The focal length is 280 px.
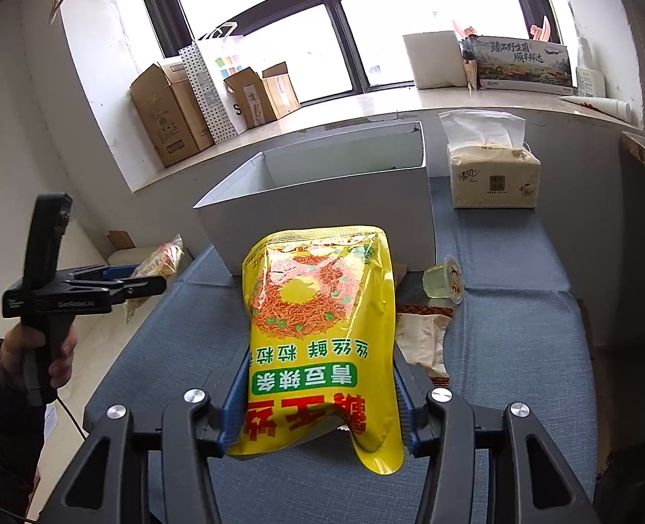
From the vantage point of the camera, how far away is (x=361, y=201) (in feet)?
0.854

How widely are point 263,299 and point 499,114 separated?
0.393 metres

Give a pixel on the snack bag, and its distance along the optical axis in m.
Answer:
(320, 343), 0.093 m

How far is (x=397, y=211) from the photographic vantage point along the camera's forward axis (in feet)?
0.838

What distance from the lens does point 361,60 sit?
0.816 m

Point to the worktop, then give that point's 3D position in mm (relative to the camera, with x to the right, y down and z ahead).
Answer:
(513, 365), at (158, 83, 176)

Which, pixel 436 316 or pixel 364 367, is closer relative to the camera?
pixel 364 367

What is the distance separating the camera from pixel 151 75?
25.82 inches

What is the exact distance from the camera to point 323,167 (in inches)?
18.10

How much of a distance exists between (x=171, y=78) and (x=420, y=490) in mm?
1107

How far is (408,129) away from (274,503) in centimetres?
47.7

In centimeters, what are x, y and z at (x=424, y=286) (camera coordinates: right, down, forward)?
(10.2, 2.4, 26.1)

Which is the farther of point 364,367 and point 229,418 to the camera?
point 364,367

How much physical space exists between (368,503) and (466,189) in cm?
37.7

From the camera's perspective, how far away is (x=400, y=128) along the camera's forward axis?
37.9 cm

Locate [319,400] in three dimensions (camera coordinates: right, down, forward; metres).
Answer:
(-0.001, 0.043, 0.080)

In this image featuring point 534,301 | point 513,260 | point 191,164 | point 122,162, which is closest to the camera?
point 534,301

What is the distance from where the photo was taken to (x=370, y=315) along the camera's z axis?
102mm

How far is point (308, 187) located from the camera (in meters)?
0.267
